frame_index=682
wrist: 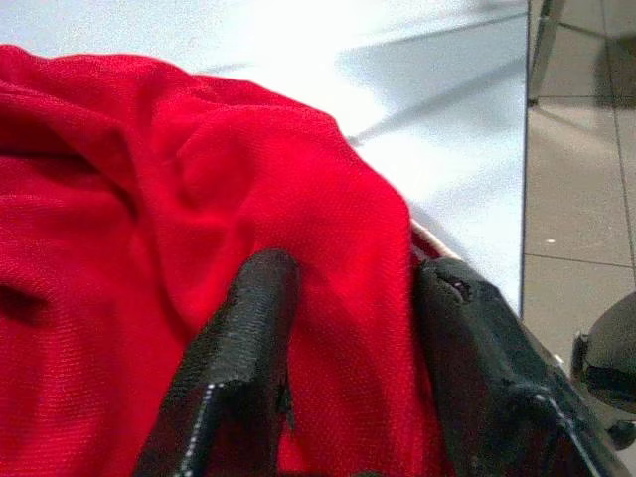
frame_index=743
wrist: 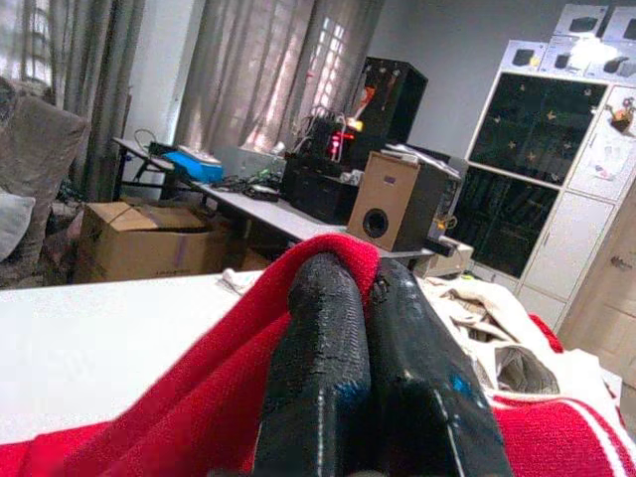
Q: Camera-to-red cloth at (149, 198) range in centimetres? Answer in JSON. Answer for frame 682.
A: {"result_cm": 12.6}
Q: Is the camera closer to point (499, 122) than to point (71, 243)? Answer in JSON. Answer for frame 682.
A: {"result": false}
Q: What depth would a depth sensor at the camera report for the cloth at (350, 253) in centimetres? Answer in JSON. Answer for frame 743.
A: {"result_cm": 8.6}
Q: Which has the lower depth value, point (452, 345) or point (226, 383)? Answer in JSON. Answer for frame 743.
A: {"result": "point (452, 345)"}
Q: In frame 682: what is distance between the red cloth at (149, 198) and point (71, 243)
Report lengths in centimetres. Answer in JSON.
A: {"result_cm": 2.7}
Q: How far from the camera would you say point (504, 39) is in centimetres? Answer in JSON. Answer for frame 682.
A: {"result_cm": 19.7}
